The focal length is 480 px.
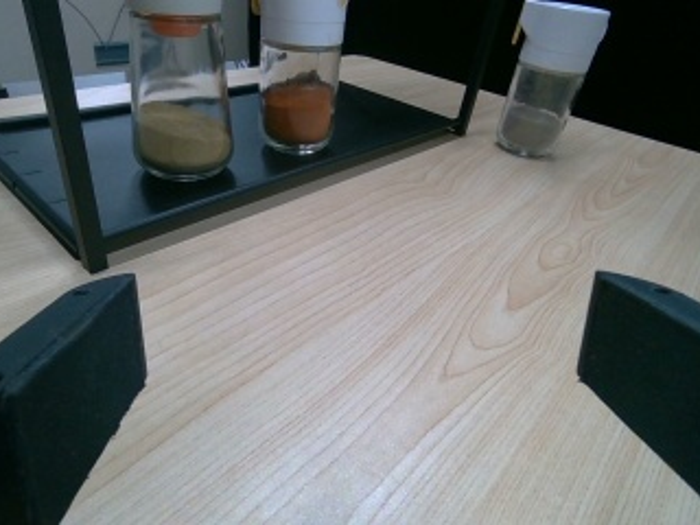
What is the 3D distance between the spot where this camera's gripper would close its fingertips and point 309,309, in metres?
0.145

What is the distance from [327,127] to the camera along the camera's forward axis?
0.398 m

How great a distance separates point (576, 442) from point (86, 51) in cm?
168.5

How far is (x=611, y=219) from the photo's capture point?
402mm

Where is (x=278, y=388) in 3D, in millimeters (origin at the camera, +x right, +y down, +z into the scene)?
(-32, 56, 209)

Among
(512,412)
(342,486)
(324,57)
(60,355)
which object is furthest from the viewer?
(324,57)

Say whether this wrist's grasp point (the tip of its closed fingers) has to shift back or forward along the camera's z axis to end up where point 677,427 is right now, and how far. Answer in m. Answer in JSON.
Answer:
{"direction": "back", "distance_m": 0.032}

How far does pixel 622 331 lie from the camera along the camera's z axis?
0.301 feet

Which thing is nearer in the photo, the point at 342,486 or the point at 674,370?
the point at 674,370

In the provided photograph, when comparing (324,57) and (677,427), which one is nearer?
(677,427)

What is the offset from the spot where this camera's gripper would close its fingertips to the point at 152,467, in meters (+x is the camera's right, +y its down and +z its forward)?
(-0.074, 0.069, 0.056)

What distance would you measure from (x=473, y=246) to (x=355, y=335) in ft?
0.434

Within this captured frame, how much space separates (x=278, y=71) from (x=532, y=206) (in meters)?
0.231

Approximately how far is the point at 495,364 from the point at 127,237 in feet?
0.696

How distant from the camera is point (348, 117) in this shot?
48.5 centimetres

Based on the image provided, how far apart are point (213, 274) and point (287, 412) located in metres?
0.102

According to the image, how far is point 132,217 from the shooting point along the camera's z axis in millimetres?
283

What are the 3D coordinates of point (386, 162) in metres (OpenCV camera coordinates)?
(0.032, -0.090, 0.433)

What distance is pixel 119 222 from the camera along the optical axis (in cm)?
27.7

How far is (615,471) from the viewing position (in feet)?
0.668

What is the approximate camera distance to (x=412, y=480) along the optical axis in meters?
0.184

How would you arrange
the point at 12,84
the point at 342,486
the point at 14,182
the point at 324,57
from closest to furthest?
the point at 342,486 < the point at 14,182 < the point at 324,57 < the point at 12,84

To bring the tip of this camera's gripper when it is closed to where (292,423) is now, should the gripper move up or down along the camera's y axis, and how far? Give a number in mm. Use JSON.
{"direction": "down", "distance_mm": 60}

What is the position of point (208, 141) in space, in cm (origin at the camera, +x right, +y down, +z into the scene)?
(-9.6, -8.2, 31.4)

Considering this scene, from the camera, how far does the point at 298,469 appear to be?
0.180 meters

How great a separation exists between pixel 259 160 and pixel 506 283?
205 millimetres

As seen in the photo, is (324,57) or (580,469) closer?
(580,469)
